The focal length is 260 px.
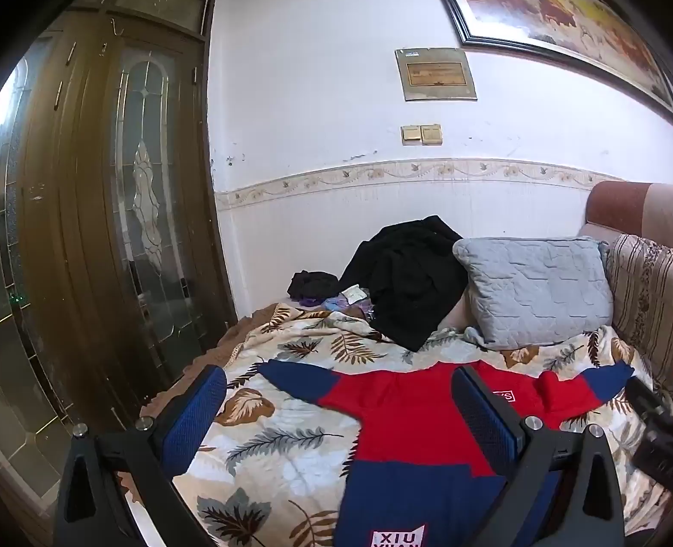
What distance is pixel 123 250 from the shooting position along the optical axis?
0.749 metres

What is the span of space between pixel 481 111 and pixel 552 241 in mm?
624

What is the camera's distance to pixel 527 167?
0.846m

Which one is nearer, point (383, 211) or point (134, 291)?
point (134, 291)

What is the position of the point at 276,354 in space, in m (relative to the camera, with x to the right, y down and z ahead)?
(-0.178, 0.238, 0.740)

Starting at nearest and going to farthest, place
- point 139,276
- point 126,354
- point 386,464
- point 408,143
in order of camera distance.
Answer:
point 386,464 < point 126,354 < point 139,276 < point 408,143

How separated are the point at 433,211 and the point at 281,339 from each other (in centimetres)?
78.0

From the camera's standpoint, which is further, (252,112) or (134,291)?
(252,112)

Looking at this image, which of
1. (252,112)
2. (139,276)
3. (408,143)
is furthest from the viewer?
(252,112)

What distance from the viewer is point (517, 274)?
2.156ft

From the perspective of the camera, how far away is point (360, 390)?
53.6 cm

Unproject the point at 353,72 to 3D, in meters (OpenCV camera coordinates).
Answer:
(0.077, -0.930, 0.955)

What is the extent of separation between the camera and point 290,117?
1098 millimetres

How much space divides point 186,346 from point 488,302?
1.216 meters

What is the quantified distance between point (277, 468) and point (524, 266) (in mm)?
828

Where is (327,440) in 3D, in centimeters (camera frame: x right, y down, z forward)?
(-1.7, 30.8, 41.7)

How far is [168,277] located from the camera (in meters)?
0.972

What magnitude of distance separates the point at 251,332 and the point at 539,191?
1282mm

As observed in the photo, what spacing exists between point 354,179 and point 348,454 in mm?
1020

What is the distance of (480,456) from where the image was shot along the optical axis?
0.318 meters

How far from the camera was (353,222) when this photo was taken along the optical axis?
115.0cm

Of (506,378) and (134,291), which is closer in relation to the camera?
(506,378)

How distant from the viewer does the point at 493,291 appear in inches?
26.01
